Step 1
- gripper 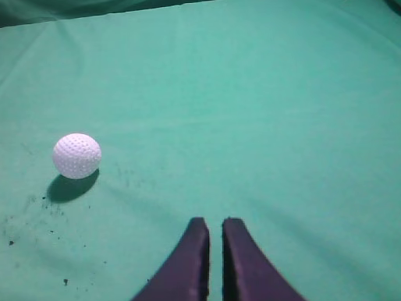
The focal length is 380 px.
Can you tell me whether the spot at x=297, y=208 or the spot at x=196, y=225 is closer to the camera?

spot at x=196, y=225

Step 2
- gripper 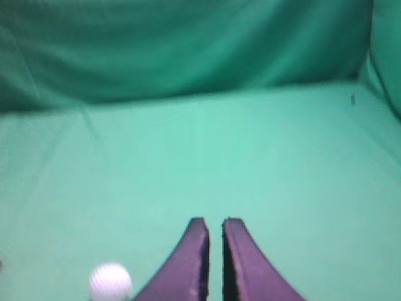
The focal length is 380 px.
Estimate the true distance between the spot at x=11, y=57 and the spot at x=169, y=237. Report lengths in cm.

41.3

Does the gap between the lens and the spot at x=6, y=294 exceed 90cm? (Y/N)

N.

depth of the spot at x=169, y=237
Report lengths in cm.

43.6

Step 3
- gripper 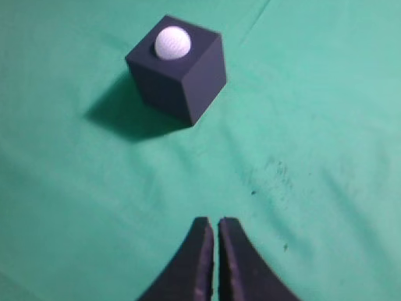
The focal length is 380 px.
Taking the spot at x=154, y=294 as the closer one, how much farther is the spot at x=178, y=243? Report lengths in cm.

32.3

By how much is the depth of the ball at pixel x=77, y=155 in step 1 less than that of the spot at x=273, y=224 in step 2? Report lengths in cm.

10.0

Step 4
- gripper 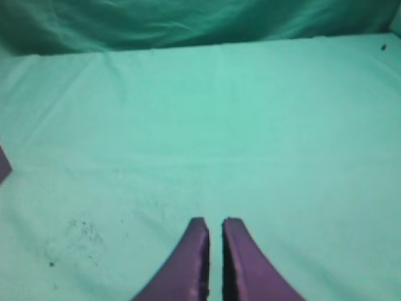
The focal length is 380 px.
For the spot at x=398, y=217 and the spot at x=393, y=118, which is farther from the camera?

spot at x=393, y=118

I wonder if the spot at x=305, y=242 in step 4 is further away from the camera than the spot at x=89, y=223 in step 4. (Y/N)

N.

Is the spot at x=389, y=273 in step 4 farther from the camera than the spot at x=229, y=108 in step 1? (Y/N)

N.

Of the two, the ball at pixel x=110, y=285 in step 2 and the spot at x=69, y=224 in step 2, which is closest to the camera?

ball at pixel x=110, y=285 in step 2

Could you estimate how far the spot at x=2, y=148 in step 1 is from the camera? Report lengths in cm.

40.7

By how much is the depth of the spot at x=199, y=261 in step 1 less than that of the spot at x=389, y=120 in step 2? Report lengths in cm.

44.9

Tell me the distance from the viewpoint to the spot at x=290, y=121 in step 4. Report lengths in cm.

45.0

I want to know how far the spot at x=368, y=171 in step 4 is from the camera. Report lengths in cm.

36.1

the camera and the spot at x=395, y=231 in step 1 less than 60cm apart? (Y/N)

Y.

